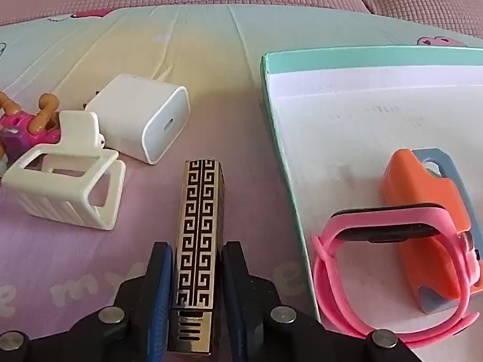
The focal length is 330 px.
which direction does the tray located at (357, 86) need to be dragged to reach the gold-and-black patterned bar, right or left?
left
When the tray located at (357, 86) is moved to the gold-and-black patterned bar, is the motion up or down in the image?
down
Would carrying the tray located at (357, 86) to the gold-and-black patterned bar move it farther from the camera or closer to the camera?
closer
